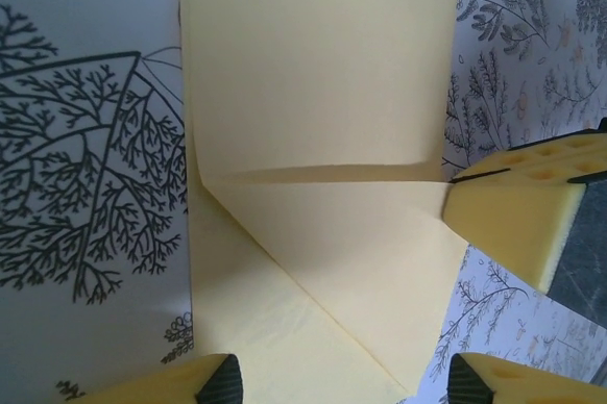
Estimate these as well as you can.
Question: lateral offset of the yellow paper sheet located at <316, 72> from the end effector's fingertips. [centimetres]
Answer: left 0.8

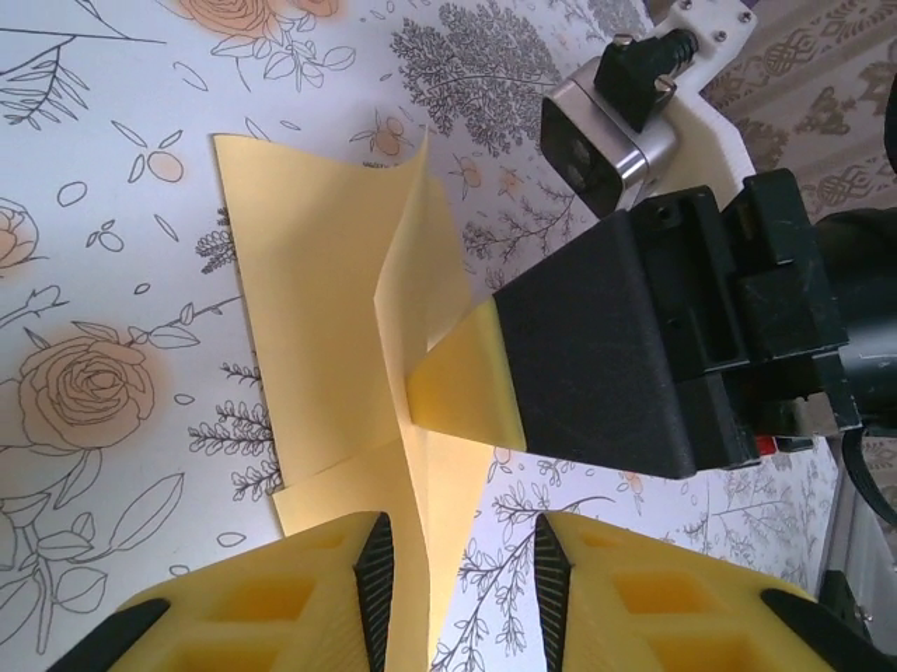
Question: lateral offset of the paper located at <341, 342> from the end effector's fingertips. [centimetres]
Answer: left 3.8

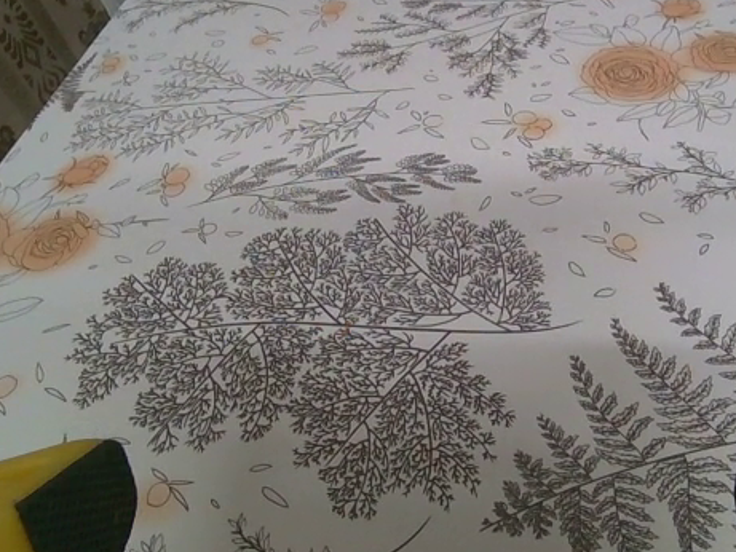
Question: lateral offset of the orange rose located at <623, 74> from the end effector's fingertips. [centimetres]
Answer: right 8.3

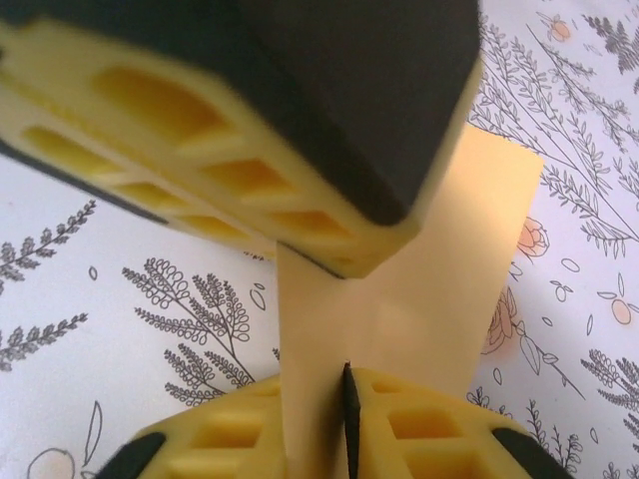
Question: lateral offset of the paper located at <411, 321> from the end effector's fingertips. [centimetres]
Answer: right 2.4

